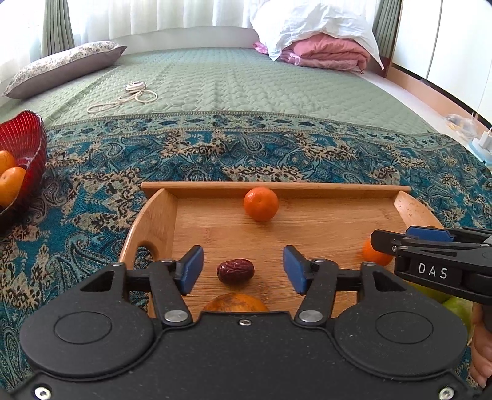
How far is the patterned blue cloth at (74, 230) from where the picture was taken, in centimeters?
20.8

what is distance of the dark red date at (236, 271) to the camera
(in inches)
7.1

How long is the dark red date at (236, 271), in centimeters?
3.1

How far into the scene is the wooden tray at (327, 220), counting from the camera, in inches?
9.9

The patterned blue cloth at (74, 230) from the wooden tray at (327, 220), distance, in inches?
11.6

